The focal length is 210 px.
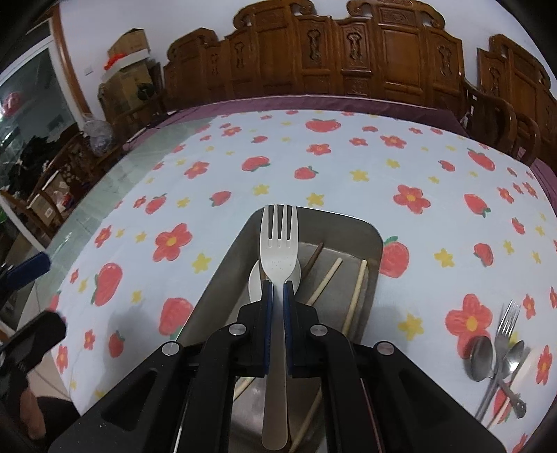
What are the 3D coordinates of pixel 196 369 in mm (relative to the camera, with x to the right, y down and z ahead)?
(-29, 48, 62)

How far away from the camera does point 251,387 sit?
0.490ft

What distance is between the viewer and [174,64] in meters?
1.167

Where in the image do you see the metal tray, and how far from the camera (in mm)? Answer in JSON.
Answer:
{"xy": [348, 227], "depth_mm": 185}

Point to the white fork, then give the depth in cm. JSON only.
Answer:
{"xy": [279, 244], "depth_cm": 14.2}

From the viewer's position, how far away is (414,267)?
0.628 feet

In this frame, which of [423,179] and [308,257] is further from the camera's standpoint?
[423,179]

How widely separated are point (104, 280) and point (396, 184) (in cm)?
47.6

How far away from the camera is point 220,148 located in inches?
17.32

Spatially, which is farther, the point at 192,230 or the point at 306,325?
the point at 192,230

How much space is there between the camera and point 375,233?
0.541 ft

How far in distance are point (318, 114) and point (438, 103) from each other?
31.83 inches

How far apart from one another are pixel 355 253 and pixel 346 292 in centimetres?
4.0

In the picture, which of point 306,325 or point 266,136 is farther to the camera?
point 266,136

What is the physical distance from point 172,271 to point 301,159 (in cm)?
26.7

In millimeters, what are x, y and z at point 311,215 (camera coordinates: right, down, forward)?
(31, -18, 197)

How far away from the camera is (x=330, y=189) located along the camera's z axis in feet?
0.942

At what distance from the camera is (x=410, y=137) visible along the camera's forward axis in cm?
35.4

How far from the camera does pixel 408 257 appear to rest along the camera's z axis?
200 mm
